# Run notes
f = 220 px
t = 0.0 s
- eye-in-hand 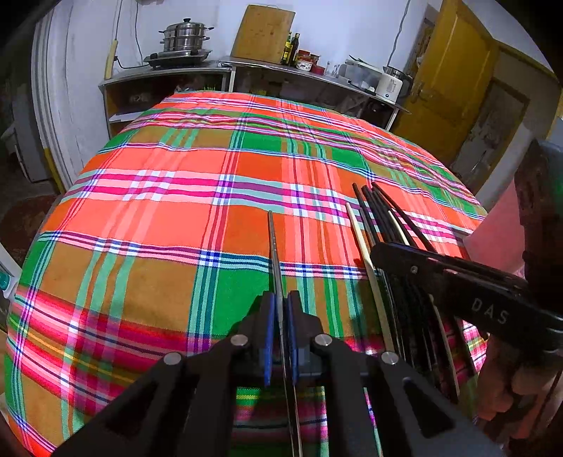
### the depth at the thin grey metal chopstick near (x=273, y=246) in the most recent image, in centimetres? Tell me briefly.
Estimated at 14.9 cm.

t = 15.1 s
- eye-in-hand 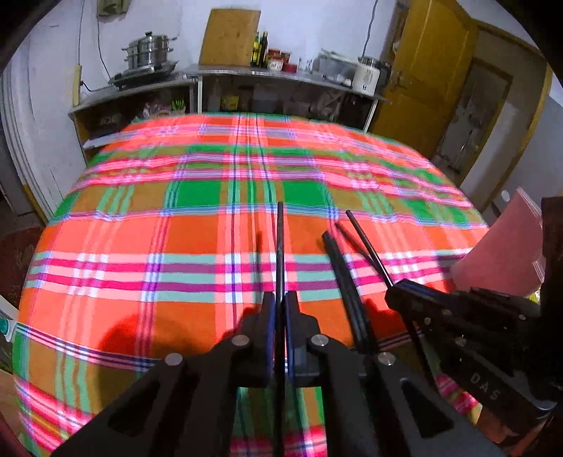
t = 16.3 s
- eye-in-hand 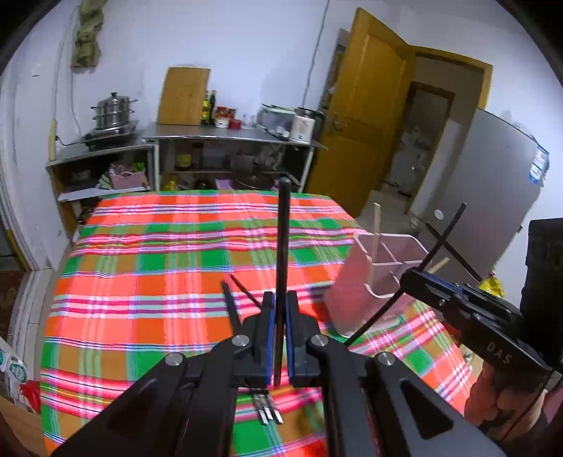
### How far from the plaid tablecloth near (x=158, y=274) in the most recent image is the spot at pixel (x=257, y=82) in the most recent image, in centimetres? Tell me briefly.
Best guess: 158.9 cm.

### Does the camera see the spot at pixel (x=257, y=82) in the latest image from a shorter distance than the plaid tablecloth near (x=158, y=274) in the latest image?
no

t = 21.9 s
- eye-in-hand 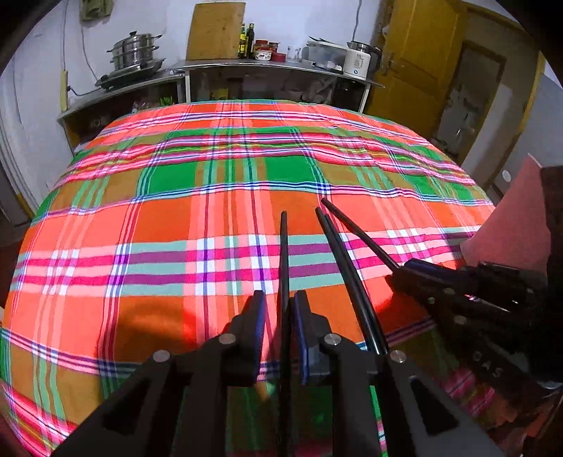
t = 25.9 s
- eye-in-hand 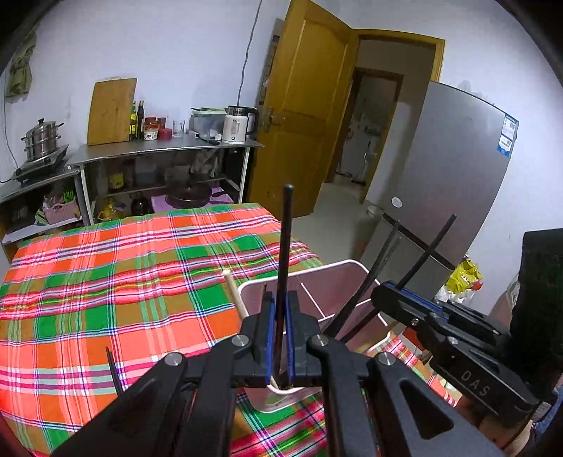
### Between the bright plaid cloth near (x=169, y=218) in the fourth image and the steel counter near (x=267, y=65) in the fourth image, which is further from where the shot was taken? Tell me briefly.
The steel counter, I'd say.

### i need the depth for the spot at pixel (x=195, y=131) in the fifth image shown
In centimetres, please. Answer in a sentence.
The spot at pixel (x=195, y=131) in the fifth image shown sits about 128.7 cm away.

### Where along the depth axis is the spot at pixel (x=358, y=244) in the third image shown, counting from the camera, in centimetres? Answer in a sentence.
It's about 28.6 cm away.

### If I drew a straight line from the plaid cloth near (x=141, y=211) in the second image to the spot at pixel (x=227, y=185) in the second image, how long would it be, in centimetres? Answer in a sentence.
They're about 9.4 cm apart.

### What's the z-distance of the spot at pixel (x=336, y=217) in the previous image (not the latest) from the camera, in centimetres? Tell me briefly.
Roughly 17.4 cm from the viewpoint.

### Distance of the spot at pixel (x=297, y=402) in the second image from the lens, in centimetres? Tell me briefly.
About 11.2 cm from the camera.

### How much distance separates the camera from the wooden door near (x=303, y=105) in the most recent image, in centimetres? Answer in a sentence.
The depth is 137.3 cm.

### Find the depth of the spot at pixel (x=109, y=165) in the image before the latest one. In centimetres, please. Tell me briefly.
Looks like 18.5 cm.

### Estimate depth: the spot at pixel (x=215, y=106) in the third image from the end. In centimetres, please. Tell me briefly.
Roughly 129.0 cm.

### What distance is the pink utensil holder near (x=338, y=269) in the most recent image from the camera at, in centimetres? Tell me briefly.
Roughly 23.6 cm.

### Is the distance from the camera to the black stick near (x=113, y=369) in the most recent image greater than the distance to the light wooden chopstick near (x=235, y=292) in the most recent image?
yes

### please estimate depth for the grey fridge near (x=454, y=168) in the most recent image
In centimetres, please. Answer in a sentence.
I'd estimate 67.1 cm.

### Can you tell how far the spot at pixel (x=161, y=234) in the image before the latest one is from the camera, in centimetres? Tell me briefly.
Approximately 14.0 cm.

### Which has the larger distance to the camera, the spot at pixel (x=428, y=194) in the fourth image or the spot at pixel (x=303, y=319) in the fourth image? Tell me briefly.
Probably the spot at pixel (x=428, y=194) in the fourth image.

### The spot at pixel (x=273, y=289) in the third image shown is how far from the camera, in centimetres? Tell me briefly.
Approximately 36.5 cm.

